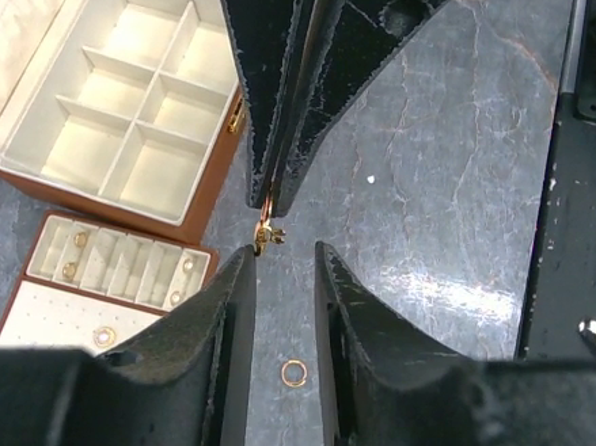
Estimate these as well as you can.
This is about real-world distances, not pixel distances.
spatial distance the point at 416,29 to the point at 75,442 = 8.3 centimetres
the point at 293,311–the point at 136,65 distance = 26.4 centimetres
more remote of the point at 334,266 and the point at 293,311 = the point at 293,311
point-to-point distance the point at 334,266–the point at 278,260 = 34.1 centimetres
camera range to the point at 136,65 = 48.1 centimetres
closer one (the point at 179,171, the point at 75,442) = the point at 75,442
the point at 416,29 compared to the point at 278,260, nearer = the point at 416,29
